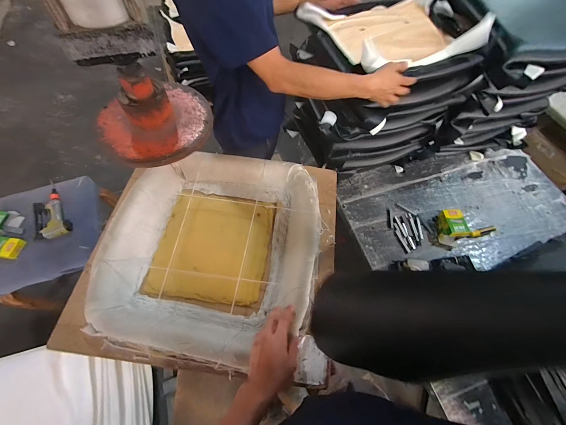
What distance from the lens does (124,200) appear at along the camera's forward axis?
0.71 metres

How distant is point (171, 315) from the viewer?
2.049ft

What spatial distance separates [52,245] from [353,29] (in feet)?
4.70

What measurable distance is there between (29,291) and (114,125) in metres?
1.40

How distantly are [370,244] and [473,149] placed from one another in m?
0.81

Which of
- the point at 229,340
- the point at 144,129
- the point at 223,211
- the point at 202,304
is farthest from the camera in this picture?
the point at 223,211

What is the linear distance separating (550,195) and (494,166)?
0.850ft

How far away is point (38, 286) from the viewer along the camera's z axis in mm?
1257

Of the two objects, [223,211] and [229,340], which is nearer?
[229,340]

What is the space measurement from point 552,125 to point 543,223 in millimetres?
1121

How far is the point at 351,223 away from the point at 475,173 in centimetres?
69.9

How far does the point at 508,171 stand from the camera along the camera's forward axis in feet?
4.12

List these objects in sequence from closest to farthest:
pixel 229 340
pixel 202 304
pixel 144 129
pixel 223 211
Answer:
1. pixel 144 129
2. pixel 229 340
3. pixel 202 304
4. pixel 223 211

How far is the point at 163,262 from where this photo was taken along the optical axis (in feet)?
2.21

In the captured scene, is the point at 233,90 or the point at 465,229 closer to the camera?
the point at 233,90

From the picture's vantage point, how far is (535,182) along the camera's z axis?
48.27 inches

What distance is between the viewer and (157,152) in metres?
0.31

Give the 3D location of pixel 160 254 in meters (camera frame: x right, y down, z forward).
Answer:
(-0.330, 0.113, 0.690)

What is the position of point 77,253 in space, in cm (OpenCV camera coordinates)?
(-86.1, 16.9, 107.3)

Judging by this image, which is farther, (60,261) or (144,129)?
(60,261)

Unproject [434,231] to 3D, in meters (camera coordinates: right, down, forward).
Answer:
(0.649, 0.083, 1.099)

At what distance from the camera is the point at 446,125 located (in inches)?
41.11

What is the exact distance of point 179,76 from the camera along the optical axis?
6.690 ft
